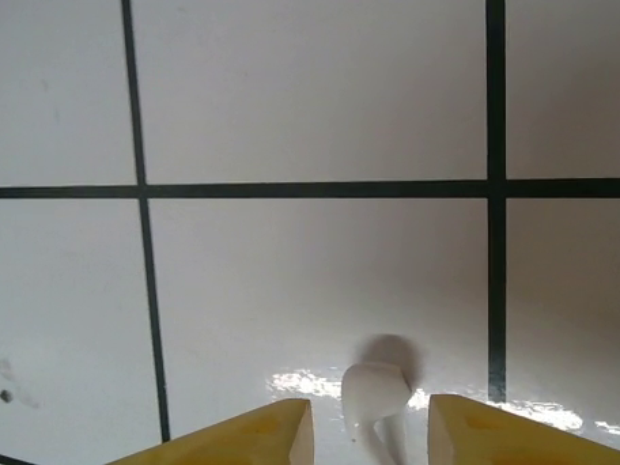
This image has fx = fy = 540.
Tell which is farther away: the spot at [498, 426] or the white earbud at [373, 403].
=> the white earbud at [373, 403]
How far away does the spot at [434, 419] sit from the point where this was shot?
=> around 8.2 centimetres
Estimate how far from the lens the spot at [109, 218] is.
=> around 16.7 centimetres
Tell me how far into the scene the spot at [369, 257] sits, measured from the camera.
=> around 12.9 centimetres
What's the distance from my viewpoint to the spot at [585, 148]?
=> around 10.3 centimetres
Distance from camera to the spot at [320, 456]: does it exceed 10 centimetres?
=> yes
